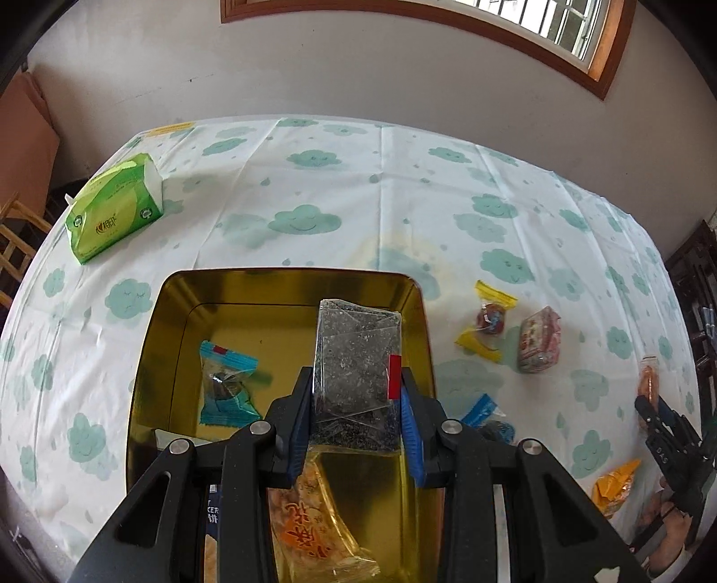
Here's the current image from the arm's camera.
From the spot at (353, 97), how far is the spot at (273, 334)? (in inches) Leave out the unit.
40.8
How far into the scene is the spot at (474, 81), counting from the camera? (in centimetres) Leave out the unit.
69.8
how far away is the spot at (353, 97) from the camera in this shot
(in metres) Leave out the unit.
0.837
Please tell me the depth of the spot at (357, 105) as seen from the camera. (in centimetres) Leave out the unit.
86.8
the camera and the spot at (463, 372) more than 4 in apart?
yep
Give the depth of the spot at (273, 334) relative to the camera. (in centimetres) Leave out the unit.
20.0
